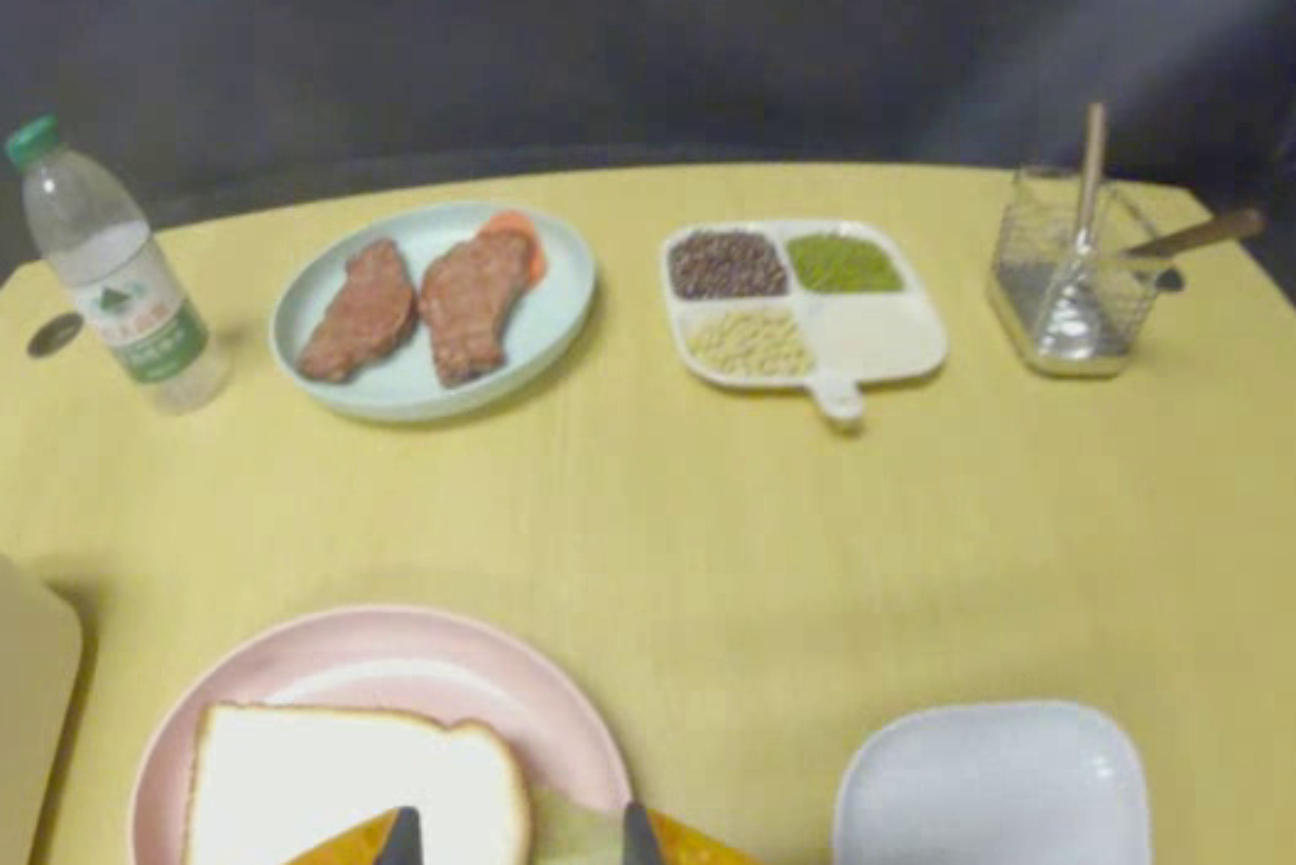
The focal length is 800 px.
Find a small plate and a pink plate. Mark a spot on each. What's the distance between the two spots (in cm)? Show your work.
Small plate: at (393, 393), depth ≈ 47.0 cm
Pink plate: at (383, 655), depth ≈ 34.1 cm
Gap in the image plane ≈ 15.4 cm
Depth gap = 47.0 - 34.1 = 12.9 cm
Total distance = sqrt(gap in the image plane^2 + depth gap^2) = sqrt(15.4^2 + 12.9^2) = 20.1 cm
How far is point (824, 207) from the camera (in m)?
0.569
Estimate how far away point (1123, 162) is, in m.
0.570
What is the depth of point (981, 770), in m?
0.281
